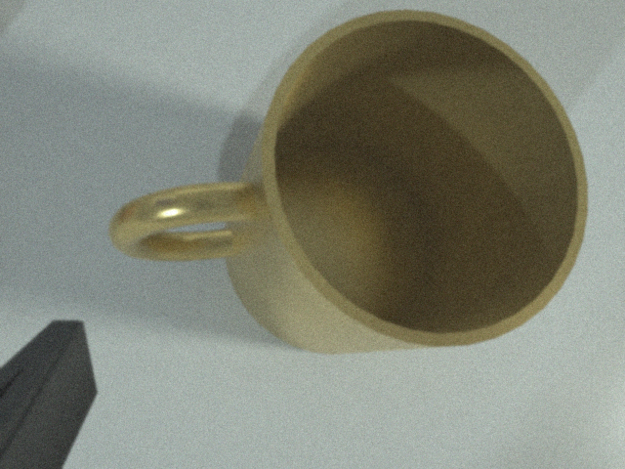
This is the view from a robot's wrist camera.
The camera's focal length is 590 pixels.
The spot at (499,265) appears at a camera distance of 180 millimeters.
From the look of it, the mug at (390,193) is 239 millimeters from the camera.
A string stretched from the mug at (390,193) to the spot at (126,64) would measure 115 millimeters.
From the look of it, the spot at (123,345) is 207 millimeters from the camera.
Taking depth into account, the spot at (499,265) and the spot at (209,402) are 110 millimeters apart.
The camera sees the spot at (153,153) at a depth of 224 millimeters.
Between the spot at (491,208) and the spot at (126,64), the one closer to the camera is the spot at (491,208).
